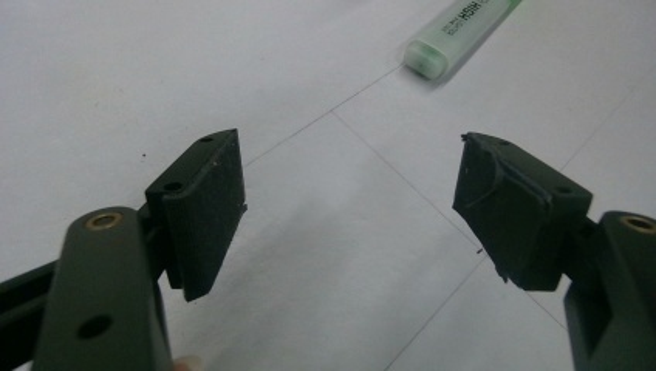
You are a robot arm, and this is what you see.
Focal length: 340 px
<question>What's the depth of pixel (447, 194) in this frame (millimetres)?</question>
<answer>145 mm.</answer>
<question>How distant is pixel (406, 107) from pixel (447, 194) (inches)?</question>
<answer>1.9 in.</answer>
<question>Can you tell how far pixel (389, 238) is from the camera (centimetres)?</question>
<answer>13.3 cm.</answer>
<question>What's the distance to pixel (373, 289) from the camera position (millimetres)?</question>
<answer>123 mm.</answer>
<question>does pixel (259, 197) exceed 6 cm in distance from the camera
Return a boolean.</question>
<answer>True</answer>
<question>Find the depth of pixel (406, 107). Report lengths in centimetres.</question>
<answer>16.5 cm.</answer>
